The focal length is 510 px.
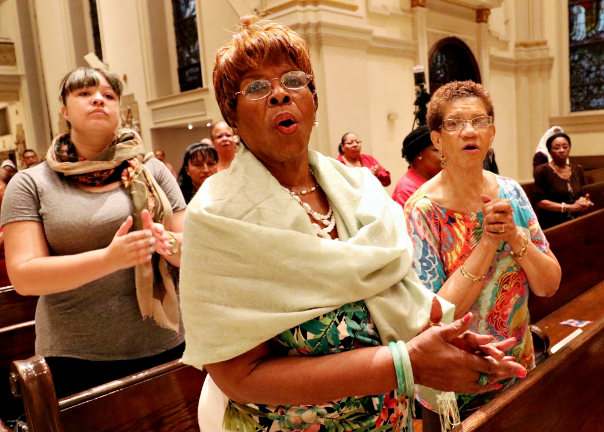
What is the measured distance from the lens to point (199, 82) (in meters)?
7.86

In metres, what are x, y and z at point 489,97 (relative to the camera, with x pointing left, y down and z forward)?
(-0.62, -0.39, 1.68)

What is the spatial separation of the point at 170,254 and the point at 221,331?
2.69 feet

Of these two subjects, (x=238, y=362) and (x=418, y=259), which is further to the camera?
(x=418, y=259)

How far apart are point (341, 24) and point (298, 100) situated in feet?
17.0

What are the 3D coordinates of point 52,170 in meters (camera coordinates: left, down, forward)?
(0.83, -0.15, 1.70)

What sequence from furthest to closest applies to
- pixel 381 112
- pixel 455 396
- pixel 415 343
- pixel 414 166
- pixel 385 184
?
1. pixel 381 112
2. pixel 385 184
3. pixel 414 166
4. pixel 455 396
5. pixel 415 343

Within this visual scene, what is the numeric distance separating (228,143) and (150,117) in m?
4.96

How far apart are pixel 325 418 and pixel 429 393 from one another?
20.8 inches

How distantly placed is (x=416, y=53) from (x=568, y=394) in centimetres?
670

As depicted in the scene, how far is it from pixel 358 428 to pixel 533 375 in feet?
1.76

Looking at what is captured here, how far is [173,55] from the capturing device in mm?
8250

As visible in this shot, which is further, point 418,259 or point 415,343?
point 418,259

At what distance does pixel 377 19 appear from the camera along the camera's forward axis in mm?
6801

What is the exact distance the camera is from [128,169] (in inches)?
70.1

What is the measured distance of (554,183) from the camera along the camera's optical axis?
5012mm

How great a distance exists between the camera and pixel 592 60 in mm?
10188

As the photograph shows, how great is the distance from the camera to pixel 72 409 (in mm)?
1337

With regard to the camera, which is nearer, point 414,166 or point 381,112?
point 414,166

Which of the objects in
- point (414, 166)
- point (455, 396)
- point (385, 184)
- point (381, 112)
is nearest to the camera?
point (455, 396)

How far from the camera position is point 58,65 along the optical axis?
904 centimetres

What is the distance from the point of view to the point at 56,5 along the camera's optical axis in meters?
8.81

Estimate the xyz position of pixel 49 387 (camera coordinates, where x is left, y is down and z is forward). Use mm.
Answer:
(641, 434, 1291)
